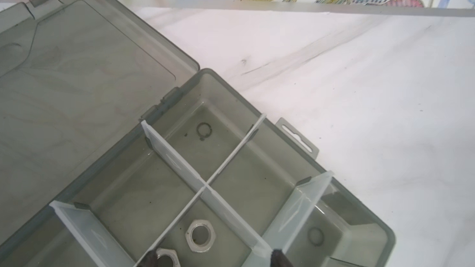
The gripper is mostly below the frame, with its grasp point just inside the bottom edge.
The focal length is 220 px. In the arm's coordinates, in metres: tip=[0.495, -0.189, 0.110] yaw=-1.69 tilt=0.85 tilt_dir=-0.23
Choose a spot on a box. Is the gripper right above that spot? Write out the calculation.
Box: at (372, 236)
Where the gripper would land: (200, 250)
Error right in the image ≈ 0.134 m
Error up in the image ≈ 0.009 m
Image right, in the arm's axes = (cos(yaw), sin(yaw)) = (cos(-1.69), sin(-1.69)) = (-0.119, -0.993)
Image up, in the arm's axes = (-sin(yaw), cos(yaw)) = (0.993, -0.119)
Move = error right × image right + error up × image up = 0.134 × (-0.119, -0.993) + 0.009 × (0.993, -0.119) = (-0.007, -0.134) m
New position = tip + move = (0.495, -0.189) + (-0.007, -0.134) = (0.488, -0.323) m
Distance to move = √((-0.007)² + (-0.134)²) = 0.134 m
Lined up (within 0.02 m)? 0.134 ≥ 0.02, so no
